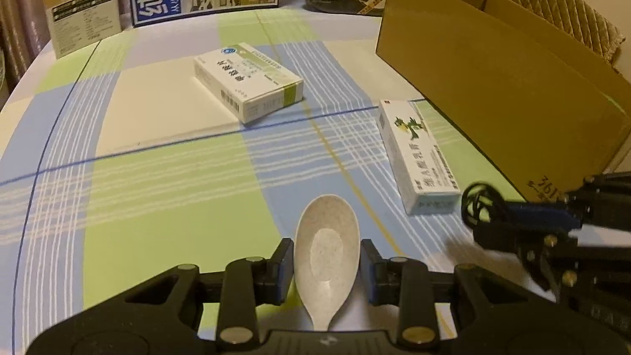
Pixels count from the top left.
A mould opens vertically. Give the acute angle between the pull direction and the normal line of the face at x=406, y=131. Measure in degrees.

3°

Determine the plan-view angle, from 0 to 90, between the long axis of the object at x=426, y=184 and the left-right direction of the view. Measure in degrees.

83°

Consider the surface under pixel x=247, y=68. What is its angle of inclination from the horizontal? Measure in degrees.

0°

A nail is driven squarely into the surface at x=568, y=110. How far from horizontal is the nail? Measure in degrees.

3°

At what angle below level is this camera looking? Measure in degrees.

47°

